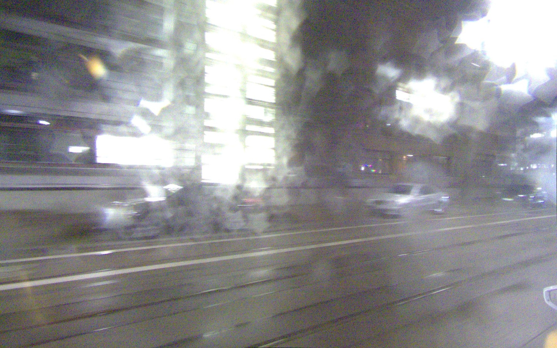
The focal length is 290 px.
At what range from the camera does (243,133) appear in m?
18.9

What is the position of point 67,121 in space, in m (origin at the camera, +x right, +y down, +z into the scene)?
(-12.96, -3.23, 17.39)

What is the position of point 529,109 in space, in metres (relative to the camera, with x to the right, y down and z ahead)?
(19.05, -4.90, 21.83)

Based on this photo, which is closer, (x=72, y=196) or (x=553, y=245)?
(x=553, y=245)

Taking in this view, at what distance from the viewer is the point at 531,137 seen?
77.3ft

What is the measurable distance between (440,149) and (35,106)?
135 feet

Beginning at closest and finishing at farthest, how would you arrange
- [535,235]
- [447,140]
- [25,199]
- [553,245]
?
[553,245]
[535,235]
[25,199]
[447,140]

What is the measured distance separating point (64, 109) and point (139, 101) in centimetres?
413

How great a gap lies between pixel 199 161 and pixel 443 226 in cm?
1387

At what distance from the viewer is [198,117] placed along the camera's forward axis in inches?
710

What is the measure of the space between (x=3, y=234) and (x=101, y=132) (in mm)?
13614

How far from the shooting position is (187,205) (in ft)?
25.6

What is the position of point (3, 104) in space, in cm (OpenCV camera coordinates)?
(-1531, -381, 1580)

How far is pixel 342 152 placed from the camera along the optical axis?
22.7 m

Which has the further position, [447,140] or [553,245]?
[447,140]

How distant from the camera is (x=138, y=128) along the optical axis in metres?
18.0

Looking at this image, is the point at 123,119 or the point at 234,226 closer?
the point at 234,226

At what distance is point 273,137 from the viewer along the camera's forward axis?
20894 mm

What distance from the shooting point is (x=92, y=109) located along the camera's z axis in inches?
706

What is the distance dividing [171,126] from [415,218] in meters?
13.3

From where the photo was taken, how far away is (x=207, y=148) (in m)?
18.5

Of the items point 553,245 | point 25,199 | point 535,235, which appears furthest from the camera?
point 25,199

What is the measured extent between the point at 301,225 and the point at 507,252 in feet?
17.7
